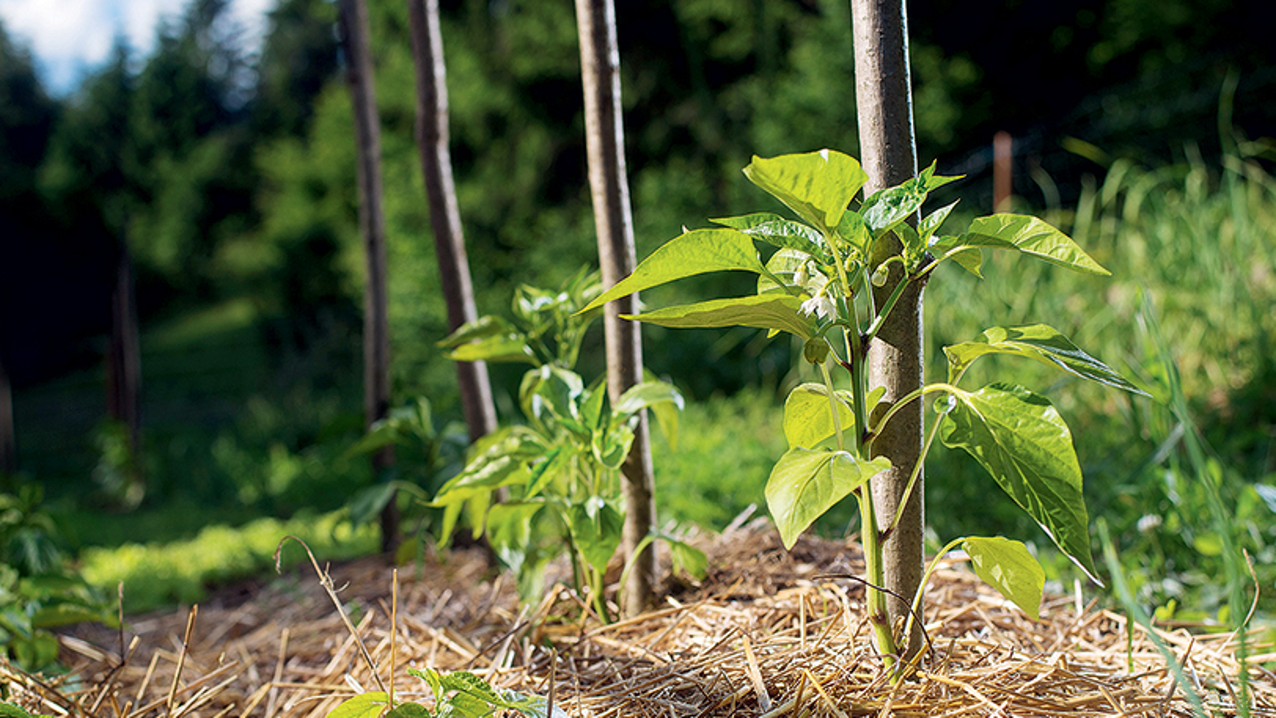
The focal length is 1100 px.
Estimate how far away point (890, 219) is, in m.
0.58
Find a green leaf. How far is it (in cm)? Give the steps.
Pixel: (1041, 352)
Edges: (946, 348), (1147, 393)
Size in pixels = sqrt((1147 - 946)^2 + (393 - 348)^2) = 206 px
Actual size ≈ 11.0 cm
Depth = focal length * actual size / size in pixels = 1100 * 11.0 / 206 = 58.7 cm
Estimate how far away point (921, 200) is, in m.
0.58
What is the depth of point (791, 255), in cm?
64.9
